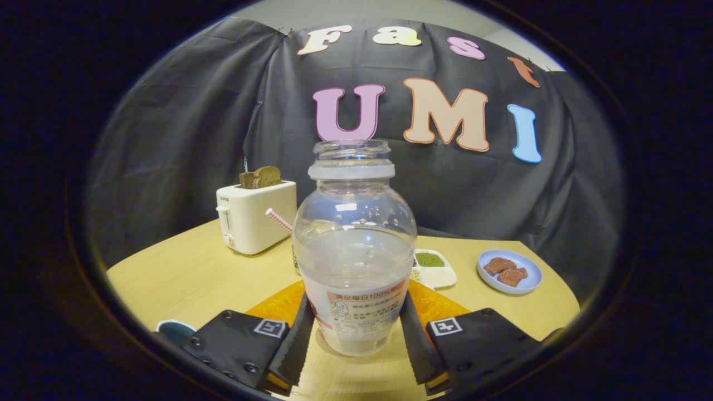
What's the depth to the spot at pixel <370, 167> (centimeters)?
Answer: Somewhere near 8.1 centimeters.
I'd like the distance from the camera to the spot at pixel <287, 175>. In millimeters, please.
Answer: It's roughly 799 millimeters from the lens.
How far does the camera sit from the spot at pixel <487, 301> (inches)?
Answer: I'd estimate 9.3 inches.
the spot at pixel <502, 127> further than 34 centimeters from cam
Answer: Yes.
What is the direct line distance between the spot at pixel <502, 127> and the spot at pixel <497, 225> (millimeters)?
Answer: approx 445 millimeters
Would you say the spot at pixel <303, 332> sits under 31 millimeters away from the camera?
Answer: No.
